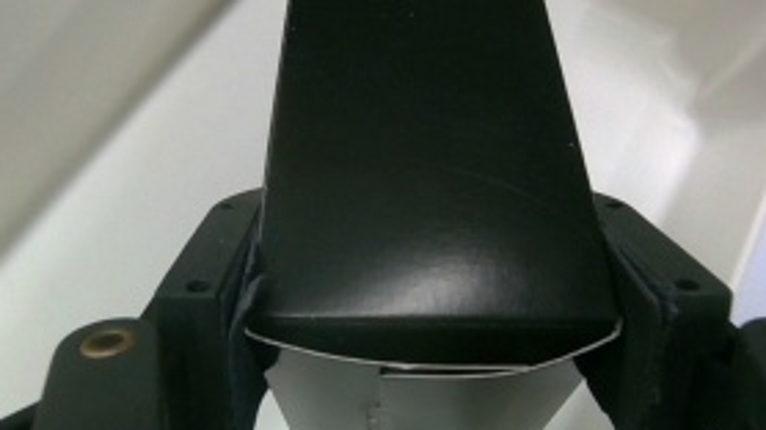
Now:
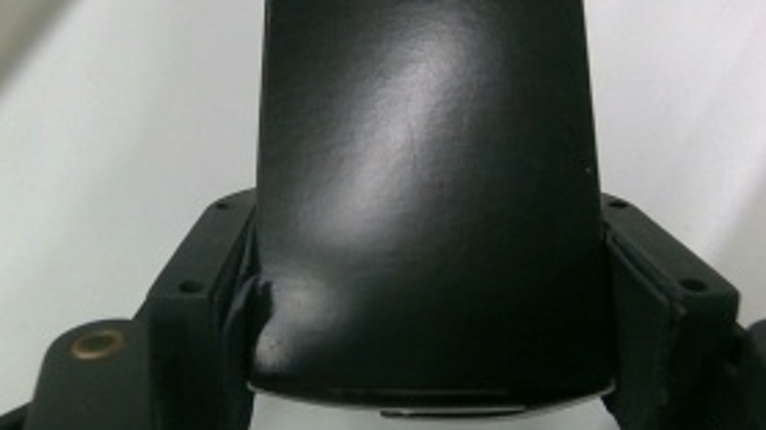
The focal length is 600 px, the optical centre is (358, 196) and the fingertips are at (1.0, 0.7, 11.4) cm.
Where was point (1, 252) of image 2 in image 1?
[26, 350]
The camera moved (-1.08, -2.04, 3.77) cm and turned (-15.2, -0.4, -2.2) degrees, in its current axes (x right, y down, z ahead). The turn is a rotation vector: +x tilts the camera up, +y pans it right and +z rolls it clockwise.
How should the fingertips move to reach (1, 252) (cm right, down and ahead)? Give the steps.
Match in image 1: (26, 350)
Lens distortion: small
With the camera's turn undone = (26, 350) rotated by (15.2, 0.4, 2.2) degrees = (38, 175)
Parallax in y = 175 - 252 = -77 px
Pixels from centre = 175 - 196 = -21 px
Depth = (focal length · move down - pixels from centre · move ahead) / parallax = (600 · (-2.04) - (-21) · 3.77) / (-77) = (-1224 - (-79.17)) / (-77) = -1144.83 / (-77) = 14.9 cm
Right of the camera = (x - centre x) · depth / focal length = (1 - 358) · 14.9 / 600 = -8.9 cm
Down from the camera = (y - centre y) · depth / focal length = (252 - 196) · 14.9 / 600 = 1.4 cm
Offset = (right, down, depth) - fingertips = (-8.9, 1.4, 14.9) - (1.0, 0.7, 11.4) = (-9.9, 0.7, 3.5) cm
Between the fingers? no
